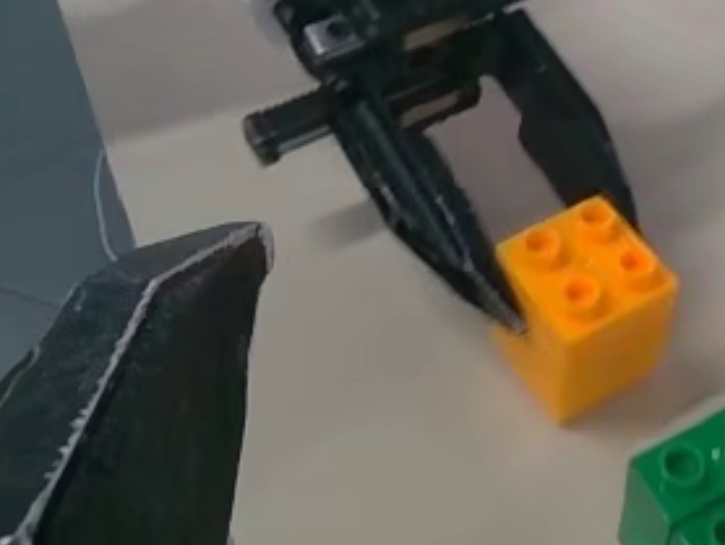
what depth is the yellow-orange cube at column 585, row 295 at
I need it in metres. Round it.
Approx. 0.23 metres
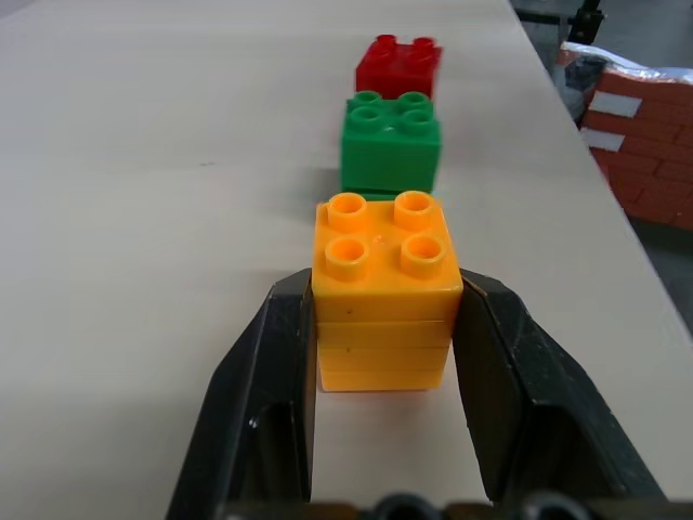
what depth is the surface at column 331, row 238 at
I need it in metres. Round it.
Approx. 0.10 metres
